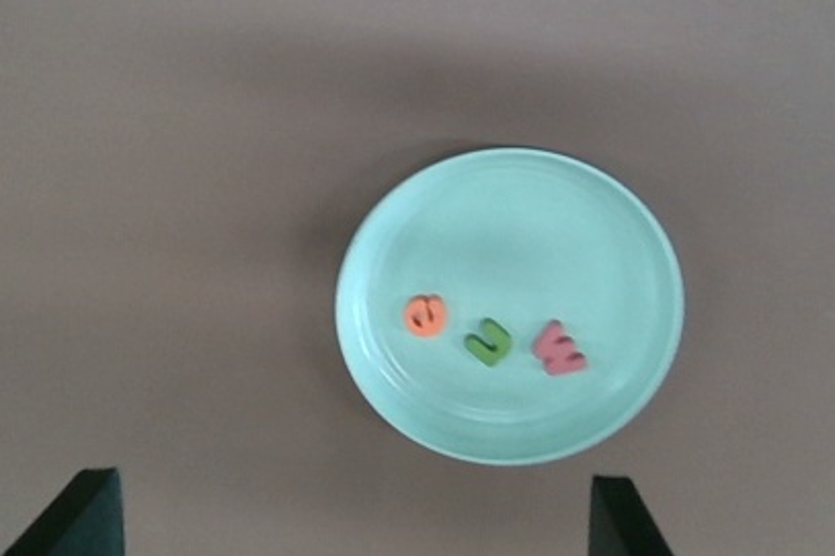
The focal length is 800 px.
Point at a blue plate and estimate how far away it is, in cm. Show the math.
Pixel: (522, 239)
Edge pixels: (337, 305), (682, 305)
Size in pixels = 682 − 337 = 345 px
Physical size ≈ 19.7 cm
Depth = focal length × physical size ÷ size in pixels = 800 × 19.7 ÷ 345 = 45.7 cm
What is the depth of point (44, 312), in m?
0.502
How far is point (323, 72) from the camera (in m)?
0.450
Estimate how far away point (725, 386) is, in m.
0.490
